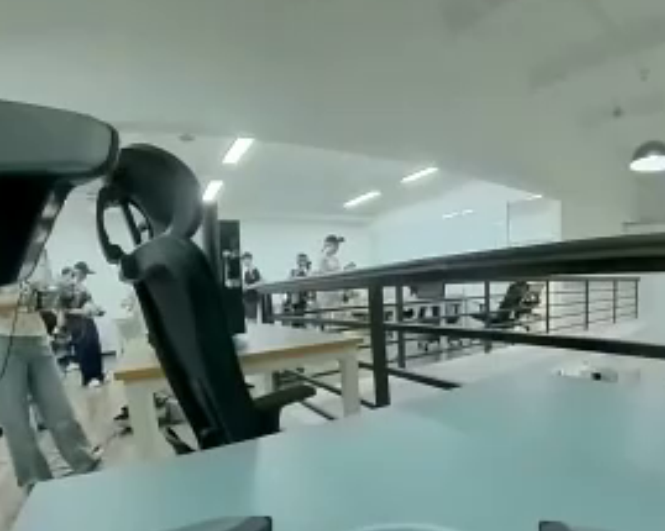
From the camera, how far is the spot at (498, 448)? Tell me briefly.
0.35 meters, roughly.

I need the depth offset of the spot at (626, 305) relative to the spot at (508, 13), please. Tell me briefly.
Just about 2.49 meters.

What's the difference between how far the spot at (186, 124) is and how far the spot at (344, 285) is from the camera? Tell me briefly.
Something like 1.11 meters.

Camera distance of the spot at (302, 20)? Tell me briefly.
Roughly 3.12 meters.

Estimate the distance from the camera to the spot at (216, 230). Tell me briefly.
It's 1.28 meters away.

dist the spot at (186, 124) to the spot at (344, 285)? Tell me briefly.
1.97 meters or so.

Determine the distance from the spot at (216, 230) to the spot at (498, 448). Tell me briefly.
Best guess: 1.14 meters.

